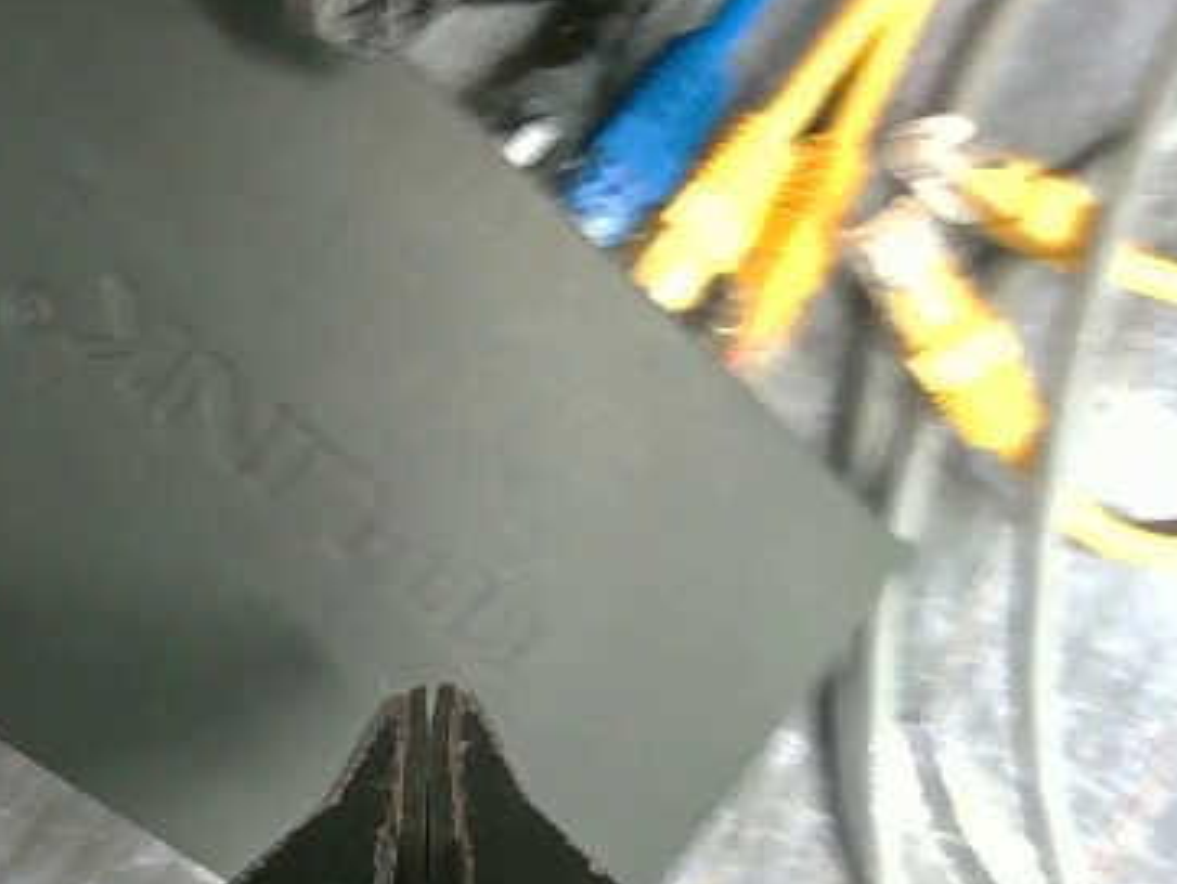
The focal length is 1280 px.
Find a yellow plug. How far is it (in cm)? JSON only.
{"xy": [964, 355], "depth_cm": 19.2}
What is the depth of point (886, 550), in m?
0.195
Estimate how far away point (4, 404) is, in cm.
15.1
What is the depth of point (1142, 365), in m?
0.236
